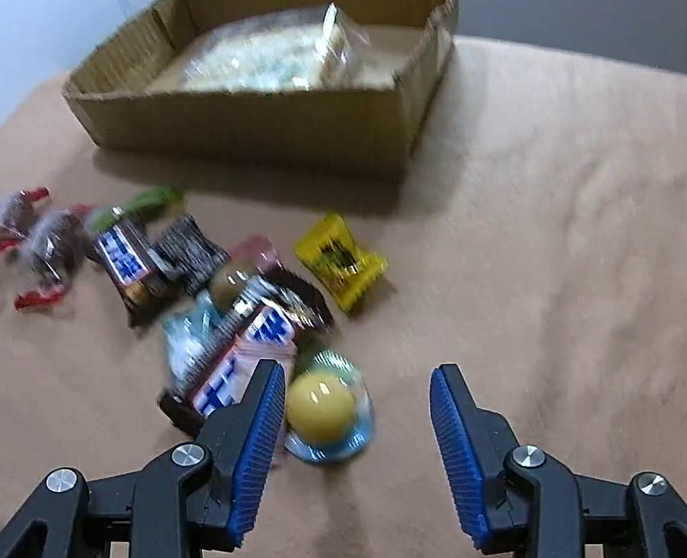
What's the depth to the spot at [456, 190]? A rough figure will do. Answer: 21 centimeters.
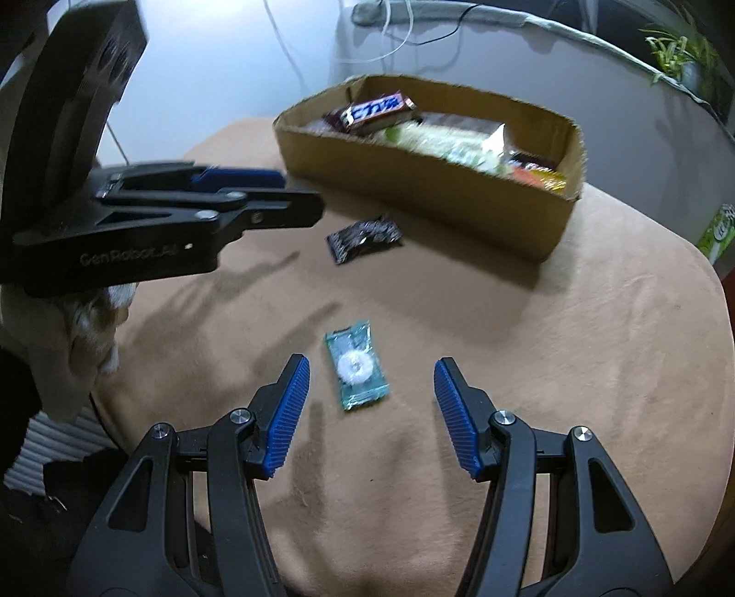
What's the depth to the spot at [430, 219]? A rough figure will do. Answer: 21 centimeters.
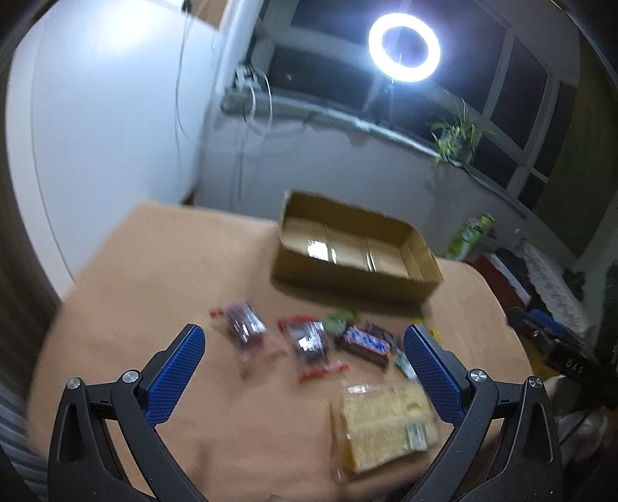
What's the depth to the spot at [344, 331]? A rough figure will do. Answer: 27 centimeters.
